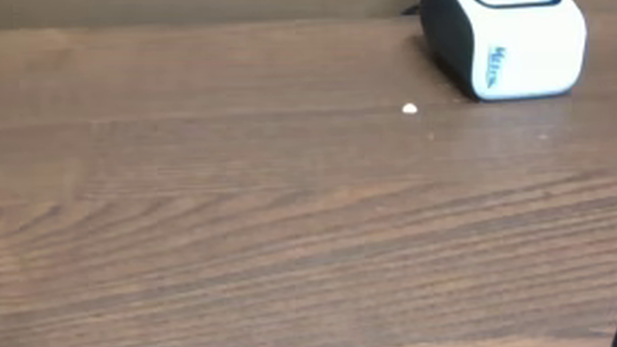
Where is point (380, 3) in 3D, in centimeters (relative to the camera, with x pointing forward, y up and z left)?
(65.3, 15.9, -6.6)

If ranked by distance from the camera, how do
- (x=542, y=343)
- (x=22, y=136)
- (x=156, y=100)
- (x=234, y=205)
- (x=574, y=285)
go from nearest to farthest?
1. (x=542, y=343)
2. (x=574, y=285)
3. (x=234, y=205)
4. (x=22, y=136)
5. (x=156, y=100)

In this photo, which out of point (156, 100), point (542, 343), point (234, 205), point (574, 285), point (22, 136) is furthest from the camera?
point (156, 100)

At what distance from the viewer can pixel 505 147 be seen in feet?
1.53

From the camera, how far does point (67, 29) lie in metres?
0.59

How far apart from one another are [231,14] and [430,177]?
28.2 cm

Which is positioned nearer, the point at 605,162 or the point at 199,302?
the point at 199,302

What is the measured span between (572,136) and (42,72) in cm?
38.8

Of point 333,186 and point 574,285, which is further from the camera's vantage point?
point 333,186

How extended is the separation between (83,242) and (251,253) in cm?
9.1

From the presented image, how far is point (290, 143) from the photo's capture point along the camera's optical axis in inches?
18.09

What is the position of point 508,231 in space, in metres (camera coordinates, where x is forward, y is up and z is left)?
(0.401, -0.030, -0.107)

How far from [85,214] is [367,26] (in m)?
0.33

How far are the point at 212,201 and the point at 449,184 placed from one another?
14.2 cm

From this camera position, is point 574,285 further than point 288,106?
No

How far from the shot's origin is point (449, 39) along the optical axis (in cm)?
53.5

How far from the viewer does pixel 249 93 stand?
51.1 cm

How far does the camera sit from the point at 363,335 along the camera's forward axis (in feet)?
1.09

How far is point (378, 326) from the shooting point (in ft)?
1.11

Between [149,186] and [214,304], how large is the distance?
10.4 centimetres

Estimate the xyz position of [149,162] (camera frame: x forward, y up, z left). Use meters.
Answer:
(0.432, 0.007, 0.099)

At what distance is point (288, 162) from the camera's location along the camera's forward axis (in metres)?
0.44

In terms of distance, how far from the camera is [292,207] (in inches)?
15.94
